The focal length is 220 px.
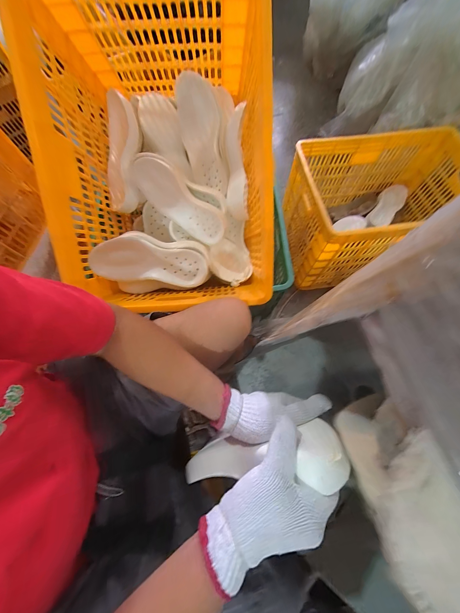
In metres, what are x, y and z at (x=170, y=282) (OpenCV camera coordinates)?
(-0.167, -0.068, 0.618)

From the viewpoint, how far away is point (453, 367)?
0.105 m

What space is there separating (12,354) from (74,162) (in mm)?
537

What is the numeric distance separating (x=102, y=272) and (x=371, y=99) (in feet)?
5.464

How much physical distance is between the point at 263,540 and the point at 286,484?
0.165 ft

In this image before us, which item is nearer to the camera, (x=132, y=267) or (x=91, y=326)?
(x=91, y=326)

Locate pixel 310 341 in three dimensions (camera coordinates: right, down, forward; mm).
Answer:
(223, 98, 606)

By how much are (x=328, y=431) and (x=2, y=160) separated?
37.81 inches

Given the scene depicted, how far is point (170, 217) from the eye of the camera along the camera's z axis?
0.676 m

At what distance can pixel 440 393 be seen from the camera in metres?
0.114

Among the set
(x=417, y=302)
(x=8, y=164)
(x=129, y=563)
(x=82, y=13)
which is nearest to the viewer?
(x=417, y=302)

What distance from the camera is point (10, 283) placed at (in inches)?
8.42

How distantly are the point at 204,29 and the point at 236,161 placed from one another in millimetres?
307

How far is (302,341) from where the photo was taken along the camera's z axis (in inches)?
23.91

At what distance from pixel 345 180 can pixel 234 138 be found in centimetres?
75.7

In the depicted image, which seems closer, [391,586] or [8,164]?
[391,586]

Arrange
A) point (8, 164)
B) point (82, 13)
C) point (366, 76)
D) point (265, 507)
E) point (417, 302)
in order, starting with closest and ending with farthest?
point (417, 302)
point (265, 507)
point (82, 13)
point (8, 164)
point (366, 76)

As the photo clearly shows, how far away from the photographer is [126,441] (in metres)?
0.343

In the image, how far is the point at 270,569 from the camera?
14.14 inches

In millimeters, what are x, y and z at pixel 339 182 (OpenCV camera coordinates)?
(555, -627, 1112)

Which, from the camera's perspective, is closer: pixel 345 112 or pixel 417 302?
pixel 417 302

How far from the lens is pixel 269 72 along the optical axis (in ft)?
1.368

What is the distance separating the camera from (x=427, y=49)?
1.023 m
